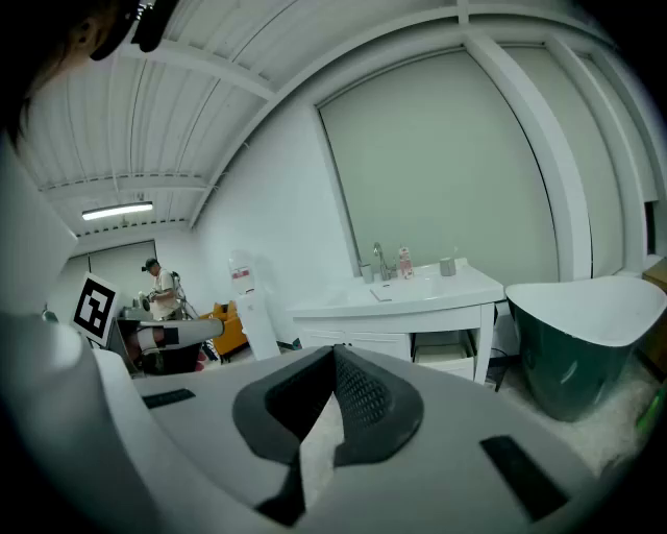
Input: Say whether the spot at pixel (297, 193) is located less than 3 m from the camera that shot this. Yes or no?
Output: yes
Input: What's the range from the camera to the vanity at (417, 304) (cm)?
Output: Depth: 52.7 cm.
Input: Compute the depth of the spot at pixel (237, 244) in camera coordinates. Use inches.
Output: About 80.2 in.
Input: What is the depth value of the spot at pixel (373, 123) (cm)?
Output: Maybe 97.4 cm.
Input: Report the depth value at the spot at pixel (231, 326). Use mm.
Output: Its depth is about 1896 mm.
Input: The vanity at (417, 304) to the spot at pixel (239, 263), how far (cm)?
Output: Approximately 175.4 cm.
